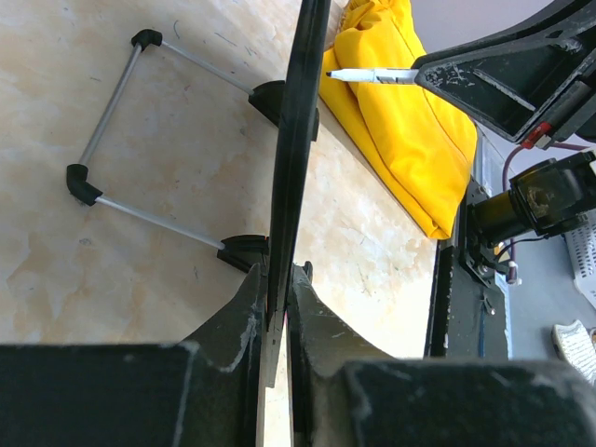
foreground pick, the spot at pixel (239, 192) vs the spot at pixel (95, 311) - the spot at pixel (95, 311)
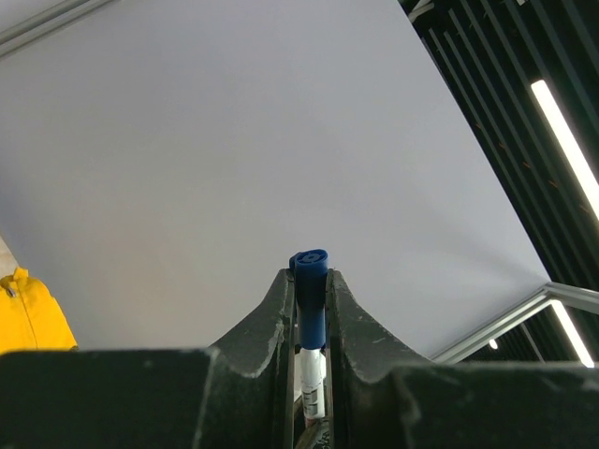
foreground pick, the spot at pixel (523, 221) vs the spot at pixel (479, 29) - the spot at pixel (479, 29)
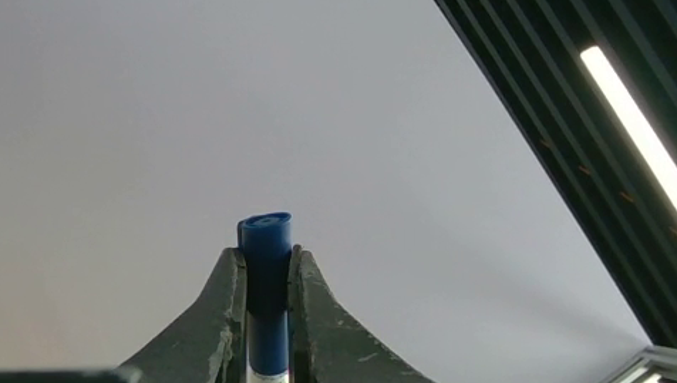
foreground pick, the spot at pixel (54, 201) vs the spot at pixel (612, 234) - the spot at pixel (54, 201)
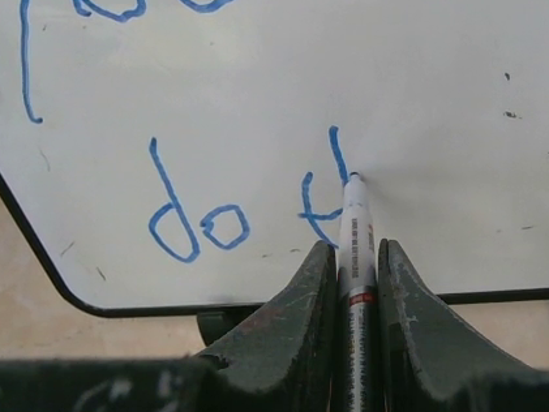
foreground pick, the spot at pixel (458, 368) vs the spot at pixel (88, 254) - the spot at pixel (458, 368)
